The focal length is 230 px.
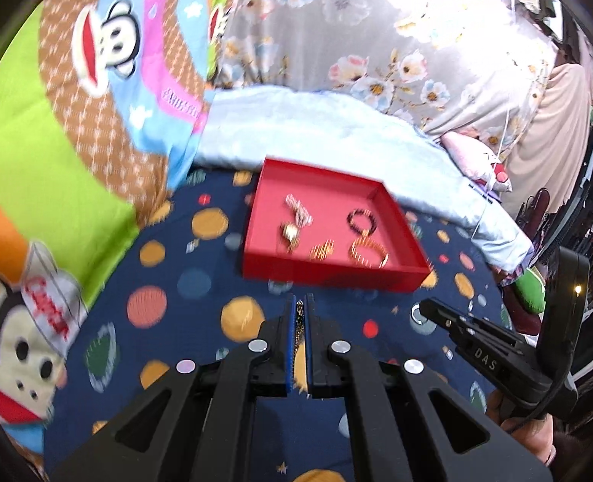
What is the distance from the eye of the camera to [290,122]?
63.4 cm

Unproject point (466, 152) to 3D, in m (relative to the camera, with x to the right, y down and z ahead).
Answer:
(0.828, -0.430, 0.862)

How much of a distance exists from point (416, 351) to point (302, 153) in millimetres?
431

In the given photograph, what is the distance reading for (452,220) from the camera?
507 millimetres

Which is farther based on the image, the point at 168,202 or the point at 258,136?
the point at 258,136

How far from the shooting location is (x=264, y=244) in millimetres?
314

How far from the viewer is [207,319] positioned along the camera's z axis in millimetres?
218

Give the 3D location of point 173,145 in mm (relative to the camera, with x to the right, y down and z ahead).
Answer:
(-213, -164, 342)

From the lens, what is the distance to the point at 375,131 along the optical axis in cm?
85.0

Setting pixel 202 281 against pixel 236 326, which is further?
pixel 202 281

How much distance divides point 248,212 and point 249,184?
0.282ft

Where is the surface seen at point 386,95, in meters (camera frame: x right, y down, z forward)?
(0.457, -0.740, 0.962)

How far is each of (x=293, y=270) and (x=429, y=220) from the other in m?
0.39

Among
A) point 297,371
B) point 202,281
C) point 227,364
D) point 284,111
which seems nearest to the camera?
point 227,364

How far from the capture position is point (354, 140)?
65.8cm

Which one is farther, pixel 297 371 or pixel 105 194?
pixel 105 194

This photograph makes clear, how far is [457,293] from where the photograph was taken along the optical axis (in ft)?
1.07

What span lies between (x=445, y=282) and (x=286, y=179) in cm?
34.5

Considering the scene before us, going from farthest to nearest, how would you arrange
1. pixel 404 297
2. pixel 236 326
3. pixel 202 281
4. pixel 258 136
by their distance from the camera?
pixel 258 136 > pixel 404 297 > pixel 202 281 > pixel 236 326

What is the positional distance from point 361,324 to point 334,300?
44 mm

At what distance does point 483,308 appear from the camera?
31.1 centimetres

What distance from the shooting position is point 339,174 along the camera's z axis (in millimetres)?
434

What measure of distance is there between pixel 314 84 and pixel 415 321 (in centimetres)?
112.9
